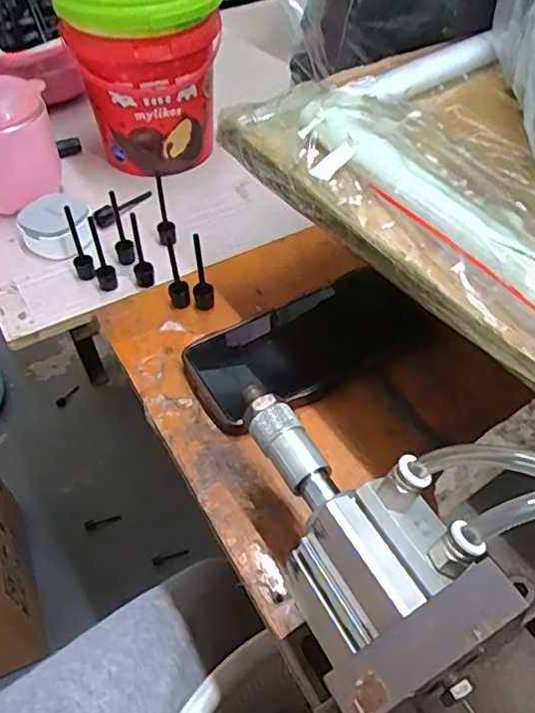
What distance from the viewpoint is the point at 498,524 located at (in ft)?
0.691

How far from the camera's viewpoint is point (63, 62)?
0.592m

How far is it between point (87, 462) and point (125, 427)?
99mm

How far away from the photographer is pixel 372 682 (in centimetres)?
19.3

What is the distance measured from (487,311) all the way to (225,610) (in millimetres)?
338

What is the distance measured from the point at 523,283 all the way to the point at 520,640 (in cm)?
14.8

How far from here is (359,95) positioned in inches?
13.42

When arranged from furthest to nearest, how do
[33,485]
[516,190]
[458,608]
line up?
1. [33,485]
2. [516,190]
3. [458,608]

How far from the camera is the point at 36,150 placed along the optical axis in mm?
488

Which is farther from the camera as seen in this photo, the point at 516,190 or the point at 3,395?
the point at 3,395

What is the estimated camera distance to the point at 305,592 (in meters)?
0.247

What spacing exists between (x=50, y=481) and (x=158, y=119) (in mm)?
837

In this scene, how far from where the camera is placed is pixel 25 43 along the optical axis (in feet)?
1.980

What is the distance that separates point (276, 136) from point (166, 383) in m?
0.172

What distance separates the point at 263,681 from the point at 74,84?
1.945ft

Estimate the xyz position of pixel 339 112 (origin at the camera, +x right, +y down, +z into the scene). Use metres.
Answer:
(0.039, -0.134, 0.327)

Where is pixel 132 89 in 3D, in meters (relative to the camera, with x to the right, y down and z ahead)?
(-0.112, -0.220, 0.493)

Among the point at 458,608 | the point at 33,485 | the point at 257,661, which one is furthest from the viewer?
the point at 33,485

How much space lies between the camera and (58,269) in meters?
0.479

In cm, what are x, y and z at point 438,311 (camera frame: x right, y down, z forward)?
(7.5, -2.0, 26.1)

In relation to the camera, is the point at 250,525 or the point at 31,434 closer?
the point at 250,525

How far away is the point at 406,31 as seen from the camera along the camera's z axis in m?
0.435
